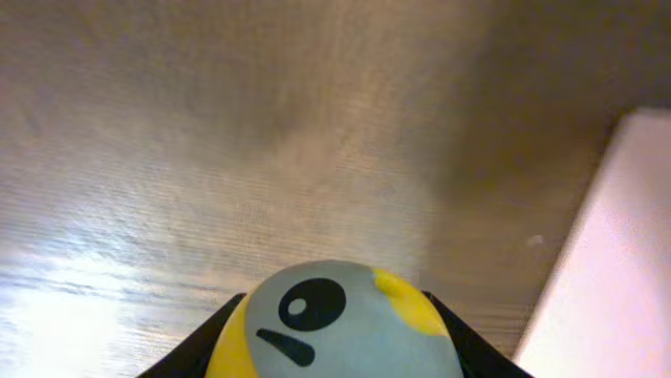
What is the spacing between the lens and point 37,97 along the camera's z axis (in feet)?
0.408

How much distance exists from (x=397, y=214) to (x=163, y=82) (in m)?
0.103

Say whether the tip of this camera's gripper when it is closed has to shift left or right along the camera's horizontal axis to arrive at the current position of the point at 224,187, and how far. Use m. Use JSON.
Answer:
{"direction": "left", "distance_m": 0.044}

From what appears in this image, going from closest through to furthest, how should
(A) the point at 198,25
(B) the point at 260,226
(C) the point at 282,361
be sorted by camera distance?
(C) the point at 282,361, (A) the point at 198,25, (B) the point at 260,226

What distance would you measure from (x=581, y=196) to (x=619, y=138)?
0.026 metres

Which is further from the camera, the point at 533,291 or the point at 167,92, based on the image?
the point at 533,291

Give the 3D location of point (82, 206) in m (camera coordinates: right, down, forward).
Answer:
(-0.103, 0.007, 0.136)

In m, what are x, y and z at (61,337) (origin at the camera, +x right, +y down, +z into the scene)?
(-0.127, 0.068, 0.155)

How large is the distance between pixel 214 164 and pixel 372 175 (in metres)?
0.062

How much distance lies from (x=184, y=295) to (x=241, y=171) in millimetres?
64

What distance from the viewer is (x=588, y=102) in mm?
129

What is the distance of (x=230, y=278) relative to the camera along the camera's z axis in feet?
0.485

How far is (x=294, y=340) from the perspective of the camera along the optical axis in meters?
0.066

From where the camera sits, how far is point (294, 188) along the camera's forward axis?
13.6 cm

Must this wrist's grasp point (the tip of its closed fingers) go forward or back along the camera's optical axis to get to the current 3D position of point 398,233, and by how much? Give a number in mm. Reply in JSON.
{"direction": "forward", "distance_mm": 47}

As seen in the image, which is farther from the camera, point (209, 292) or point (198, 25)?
point (209, 292)

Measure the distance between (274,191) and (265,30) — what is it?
0.194 feet

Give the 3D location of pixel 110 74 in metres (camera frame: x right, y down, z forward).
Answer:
(-0.082, -0.042, 0.123)

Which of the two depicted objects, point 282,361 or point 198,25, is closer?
point 282,361

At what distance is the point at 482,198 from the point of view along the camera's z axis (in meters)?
0.140

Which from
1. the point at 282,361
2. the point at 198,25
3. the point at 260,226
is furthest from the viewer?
the point at 260,226

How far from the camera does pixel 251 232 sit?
0.464 feet

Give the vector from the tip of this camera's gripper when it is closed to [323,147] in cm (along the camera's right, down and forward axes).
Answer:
(-0.4, -5.0, 3.6)

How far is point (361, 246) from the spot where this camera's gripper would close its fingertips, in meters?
0.051

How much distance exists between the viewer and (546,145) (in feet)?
0.436

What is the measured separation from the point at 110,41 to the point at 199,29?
32 millimetres

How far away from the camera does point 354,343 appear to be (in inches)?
2.53
